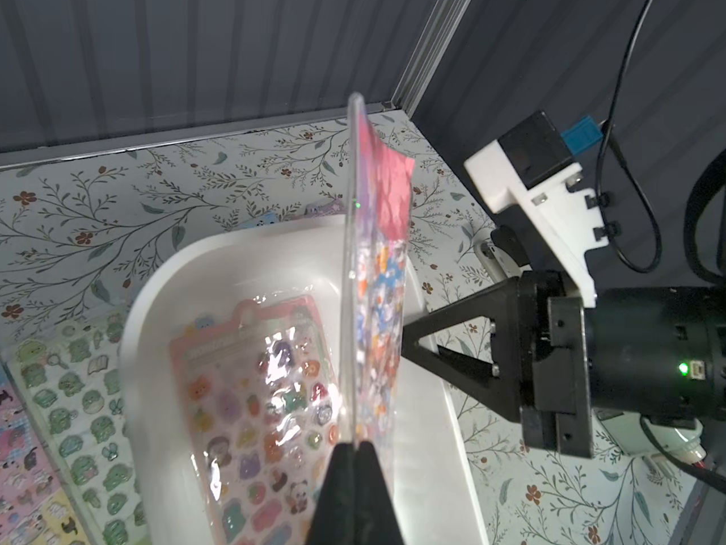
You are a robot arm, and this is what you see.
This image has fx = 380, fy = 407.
Input: Along the viewing direction, how far away is pixel (347, 47)? No need to be exact. Don't use digits.
Output: Sixty centimetres.
Input: Next, the distance between pixel (279, 97) and pixel (124, 516). No need to be exact. Don't use digits.
Output: Fifty-four centimetres.
Input: Tell me which of pixel (242, 405) and pixel (279, 97) is more distant from the lens.
Output: Pixel (279, 97).
Input: Roughly how far is pixel (239, 359) from pixel (347, 47) in the actual scene? No need to be exact. Don't use digits.
Output: Fifty-four centimetres.
Input: Quick one: how much further out is pixel (501, 250) than pixel (124, 516)? No need to be exact. Don't use digits.
Output: Twenty-six centimetres.
Input: Please give distance of pixel (501, 250) from pixel (110, 290). No need to be exact. Don't use digits.
Output: Fifty centimetres.
